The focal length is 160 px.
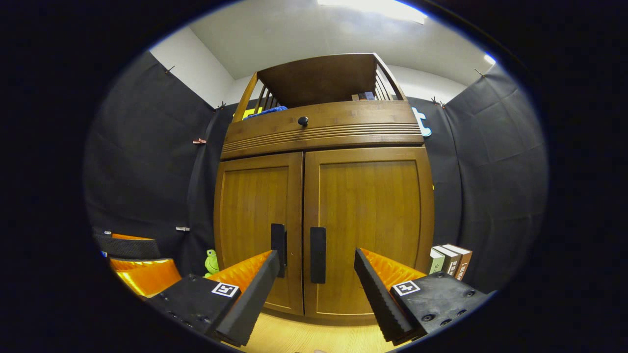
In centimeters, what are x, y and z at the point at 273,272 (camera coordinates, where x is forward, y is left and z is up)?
(12.0, 3.9, -9.9)

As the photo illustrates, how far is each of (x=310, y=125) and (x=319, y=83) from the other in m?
0.52

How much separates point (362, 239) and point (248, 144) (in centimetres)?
39.8

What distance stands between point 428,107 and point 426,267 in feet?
3.97

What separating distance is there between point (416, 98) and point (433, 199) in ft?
3.71

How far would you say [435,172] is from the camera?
2.445 feet

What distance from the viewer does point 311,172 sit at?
34.2 centimetres

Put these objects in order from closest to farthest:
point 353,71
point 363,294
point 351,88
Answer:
point 363,294, point 353,71, point 351,88

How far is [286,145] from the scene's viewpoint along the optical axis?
0.37 meters

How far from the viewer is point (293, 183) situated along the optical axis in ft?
1.15

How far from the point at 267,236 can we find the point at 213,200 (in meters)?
0.82

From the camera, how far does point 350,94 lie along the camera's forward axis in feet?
2.43

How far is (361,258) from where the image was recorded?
12.0 centimetres

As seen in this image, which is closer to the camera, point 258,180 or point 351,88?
point 258,180

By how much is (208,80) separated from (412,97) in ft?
6.89

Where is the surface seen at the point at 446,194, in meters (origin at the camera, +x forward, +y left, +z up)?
(0.704, -0.803, -0.098)

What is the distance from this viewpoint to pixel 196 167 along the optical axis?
85.2 cm

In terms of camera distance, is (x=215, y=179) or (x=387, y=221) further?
(x=215, y=179)

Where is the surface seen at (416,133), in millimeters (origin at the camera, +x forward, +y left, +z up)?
(294, -237, 123)

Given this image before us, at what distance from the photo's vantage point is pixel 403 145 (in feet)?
1.00

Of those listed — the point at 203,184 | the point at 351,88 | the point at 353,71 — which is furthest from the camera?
the point at 203,184

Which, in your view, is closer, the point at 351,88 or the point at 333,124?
the point at 333,124

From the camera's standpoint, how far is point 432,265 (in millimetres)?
289
